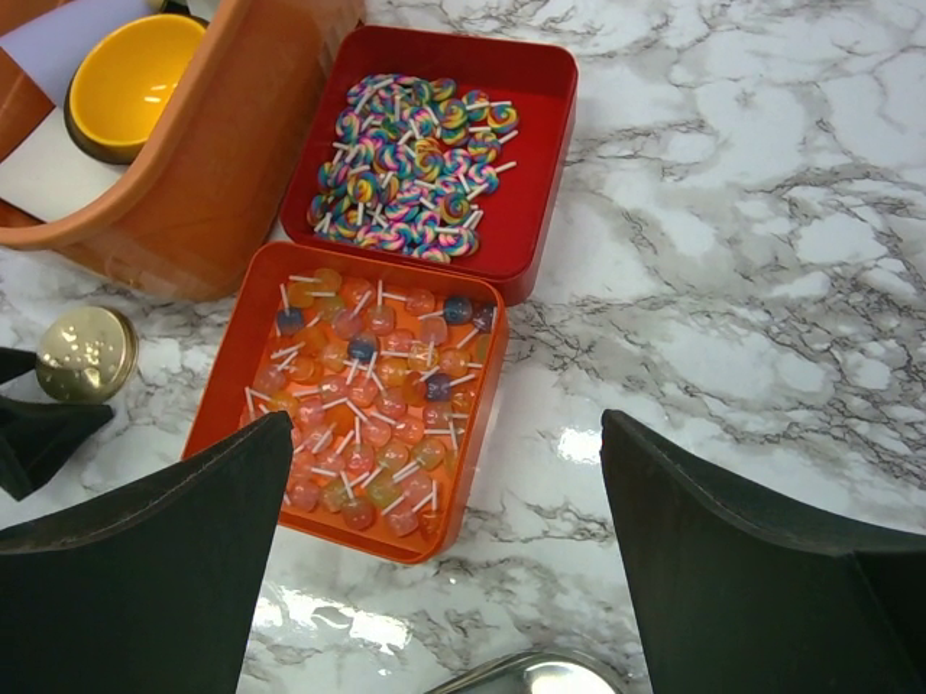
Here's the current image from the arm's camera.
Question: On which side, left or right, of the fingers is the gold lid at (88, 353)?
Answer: left

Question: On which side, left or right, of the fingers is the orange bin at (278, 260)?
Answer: left

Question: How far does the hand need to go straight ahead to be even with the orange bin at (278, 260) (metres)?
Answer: 0.242

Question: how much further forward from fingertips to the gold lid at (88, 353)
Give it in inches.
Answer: 8.5

